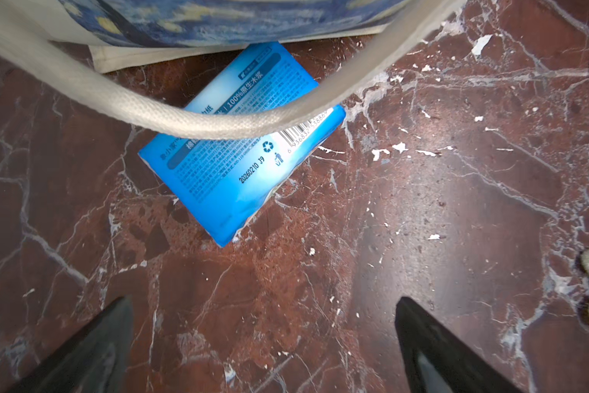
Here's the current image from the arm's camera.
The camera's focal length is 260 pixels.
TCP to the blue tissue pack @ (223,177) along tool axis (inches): 3.8
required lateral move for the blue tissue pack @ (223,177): left
